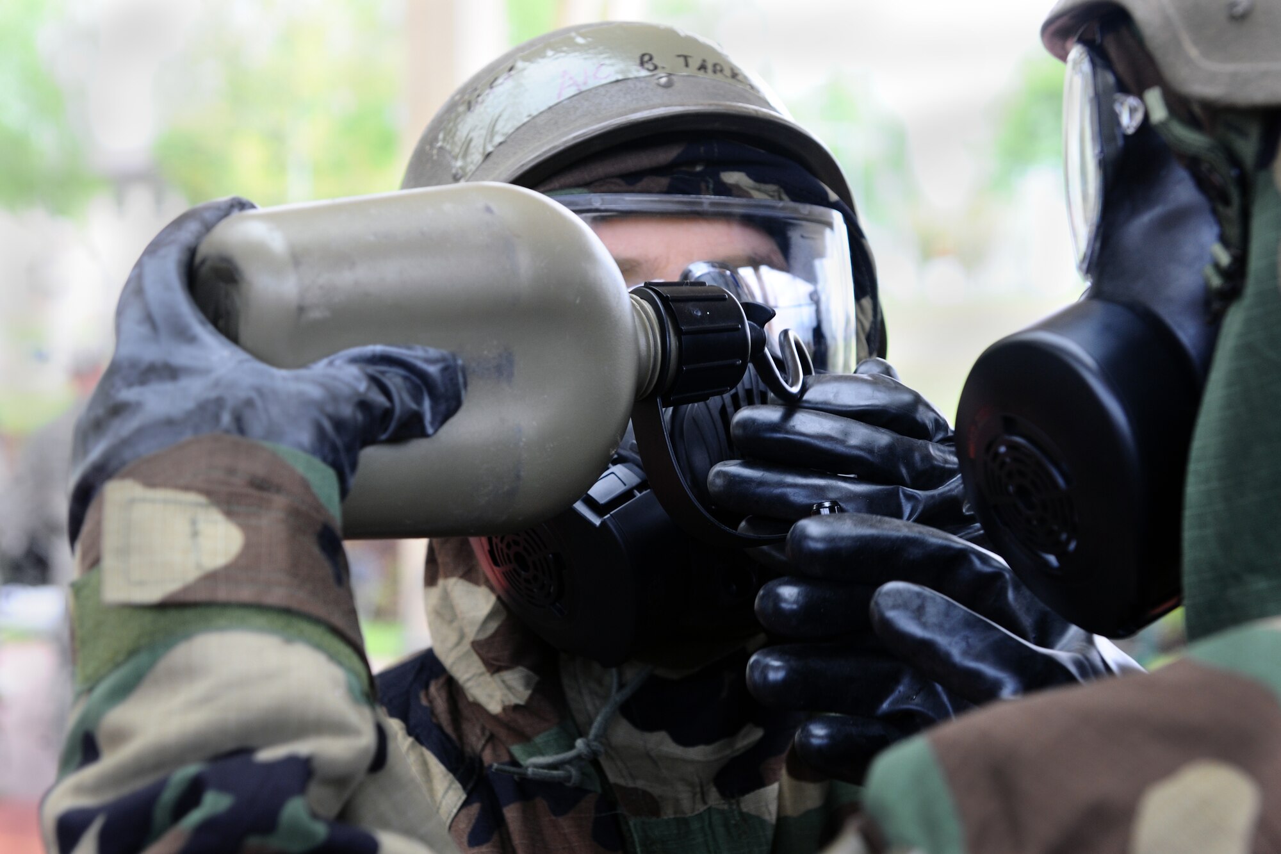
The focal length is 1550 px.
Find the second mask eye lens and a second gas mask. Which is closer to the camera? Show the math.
Second mask eye lens: at (1081, 156), depth ~ 68.9 cm
Second gas mask: at (1100, 377), depth ~ 59.7 cm
Compare the depths: 59.7 < 68.9
Answer: second gas mask
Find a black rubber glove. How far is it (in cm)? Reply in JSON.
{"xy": [882, 576], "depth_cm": 74.7}
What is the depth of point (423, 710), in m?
0.989
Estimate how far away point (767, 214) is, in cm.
101.3
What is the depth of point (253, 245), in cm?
57.2
